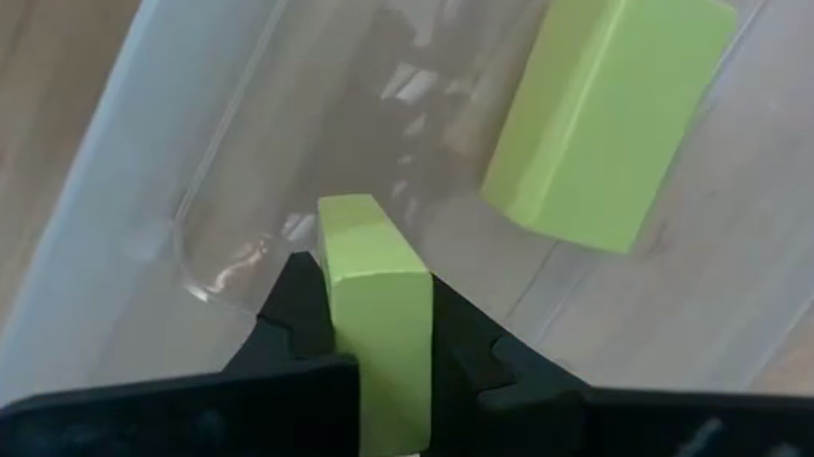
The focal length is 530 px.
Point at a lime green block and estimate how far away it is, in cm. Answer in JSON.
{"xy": [633, 33], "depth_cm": 11.3}
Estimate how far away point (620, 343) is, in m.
0.180
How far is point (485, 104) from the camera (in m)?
0.150
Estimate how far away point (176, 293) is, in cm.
15.6
